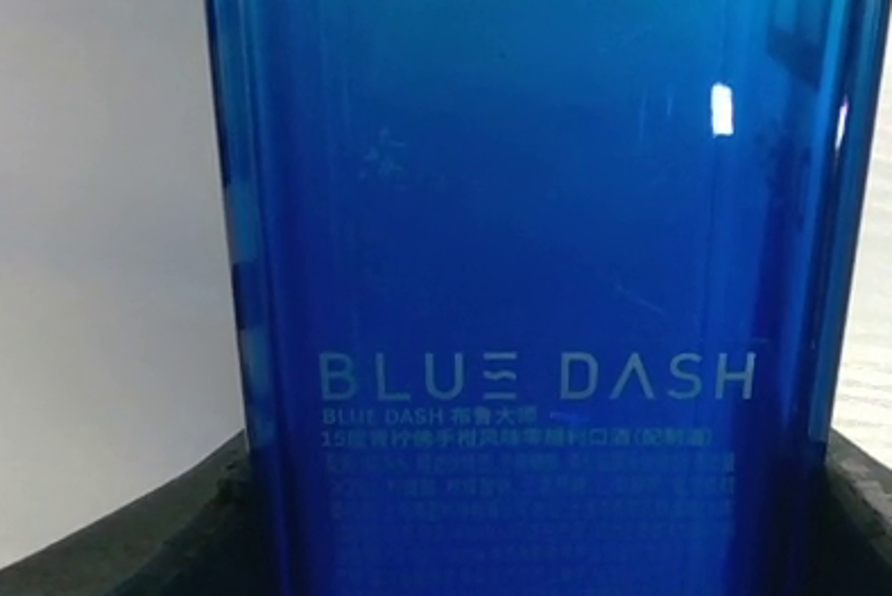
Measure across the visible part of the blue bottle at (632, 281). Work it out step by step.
True size ≈ 6.5 cm
Opposite edges: (234, 281), (847, 281)
Apparent size = 847 - 234 = 613 px
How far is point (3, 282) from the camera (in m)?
0.24
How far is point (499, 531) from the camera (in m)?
0.09
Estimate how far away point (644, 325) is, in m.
0.10
